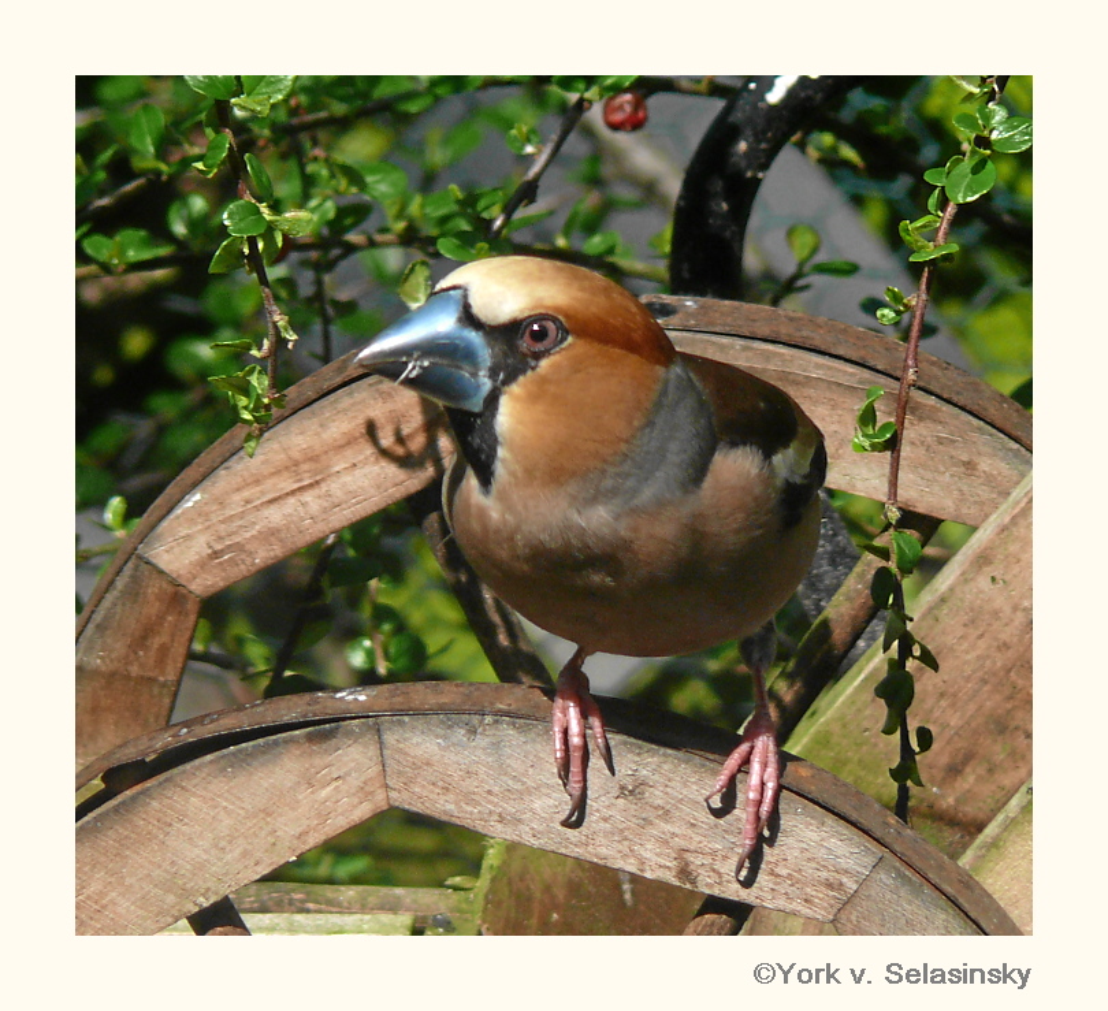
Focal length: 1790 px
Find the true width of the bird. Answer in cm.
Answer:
6.9
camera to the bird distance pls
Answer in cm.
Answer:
34.7
